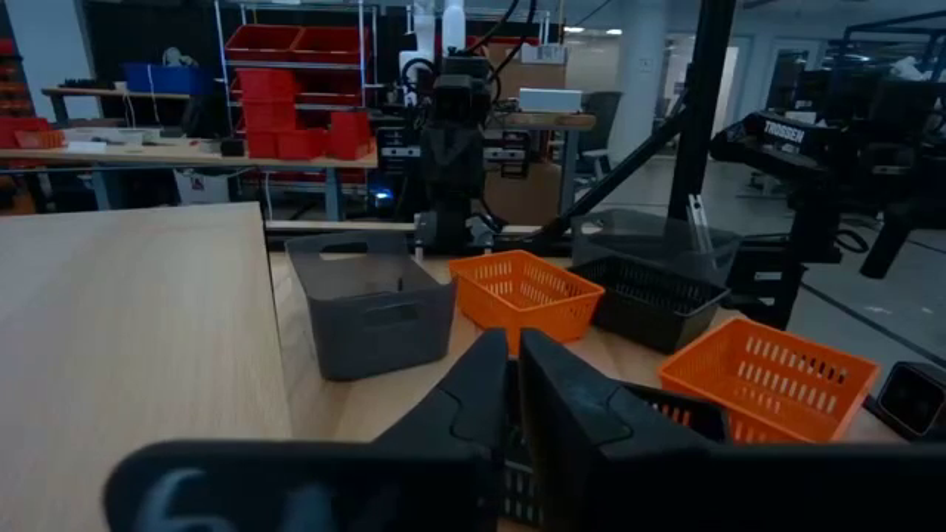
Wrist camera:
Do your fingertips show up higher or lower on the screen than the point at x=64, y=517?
higher
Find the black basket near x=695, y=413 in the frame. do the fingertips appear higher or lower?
higher
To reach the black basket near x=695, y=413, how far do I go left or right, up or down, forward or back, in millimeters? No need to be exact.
right: 139 millimeters; down: 148 millimeters; forward: 178 millimeters
